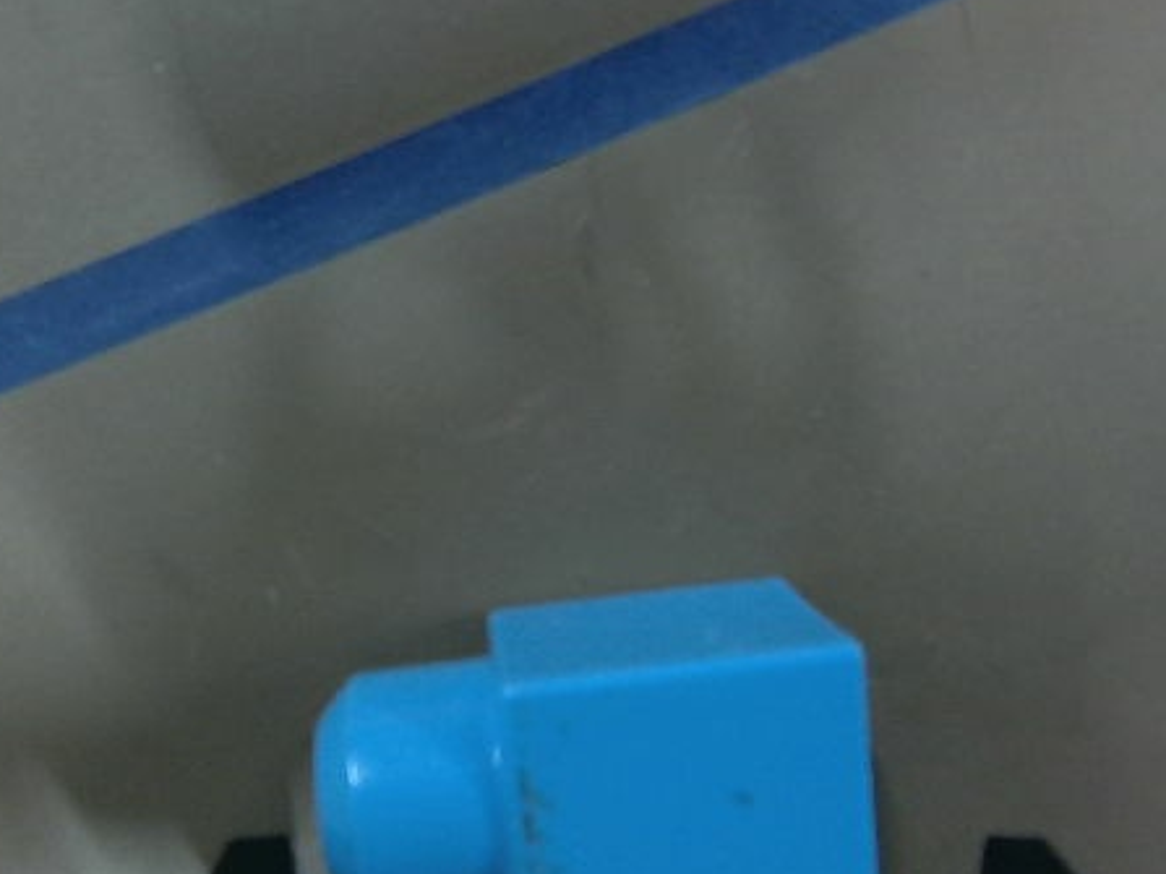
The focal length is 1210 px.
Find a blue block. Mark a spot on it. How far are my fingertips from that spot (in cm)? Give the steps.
Where the fingertips would meet: at (645, 865), depth ≈ 16.0 cm
Blue block: at (640, 778), depth ≈ 12.6 cm
Forward = object depth − fingertip depth = 12.6 − 16.0 = -3.4 cm
Right of the fingertips ≈ -0.3 cm
Down from the fingertips ≈ -2.1 cm
Straight-line distance = √(forward² + right² + down²) = √((-3.4)² + (-0.3)² + (-2.1)²) = 4.0 cm
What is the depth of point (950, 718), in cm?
16.1
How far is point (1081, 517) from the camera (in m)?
0.16
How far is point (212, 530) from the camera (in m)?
0.15
